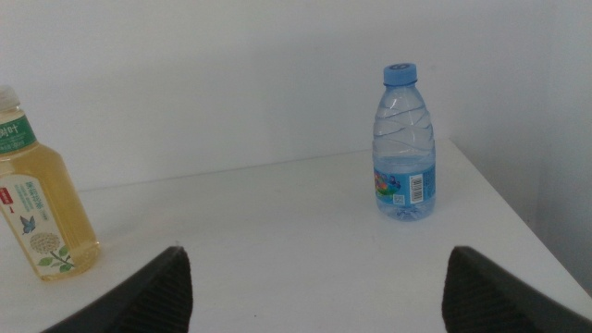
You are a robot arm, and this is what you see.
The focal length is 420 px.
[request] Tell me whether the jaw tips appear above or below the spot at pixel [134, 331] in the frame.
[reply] Above.
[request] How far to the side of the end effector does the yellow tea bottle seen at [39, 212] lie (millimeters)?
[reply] 268 millimeters to the left.
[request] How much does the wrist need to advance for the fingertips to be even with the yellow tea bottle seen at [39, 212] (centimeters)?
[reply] 28.2 centimeters.
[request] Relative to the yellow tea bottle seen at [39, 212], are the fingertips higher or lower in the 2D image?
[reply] Lower.
